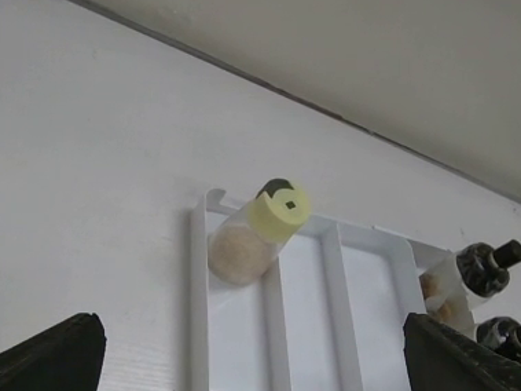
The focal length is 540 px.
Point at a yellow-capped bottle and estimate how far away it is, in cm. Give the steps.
Position in the image: (267, 216)
Edge pixels: (236, 212), (279, 251)
Apparent size = √((279 - 236)² + (251 - 212)²) = 58 px
True size ≈ 5.1 cm
Distance from the camera = focal length · true size / apparent size = 540 · 5.1 / 58 = 47.5 cm
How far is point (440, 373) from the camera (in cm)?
11.7
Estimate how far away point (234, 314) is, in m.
0.505
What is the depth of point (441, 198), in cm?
78.7
